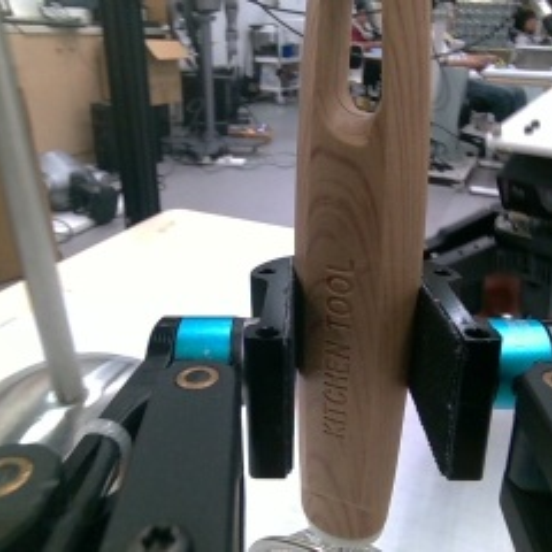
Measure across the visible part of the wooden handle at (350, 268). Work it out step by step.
Physical size ~ 2.3 cm
Opposite edges: (296, 267), (418, 271)
Apparent size = sqrt((418 - 296)**2 + (271 - 267)**2) = 122 px
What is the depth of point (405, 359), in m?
0.104
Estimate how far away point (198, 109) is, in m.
3.585
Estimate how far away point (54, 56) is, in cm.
278.2
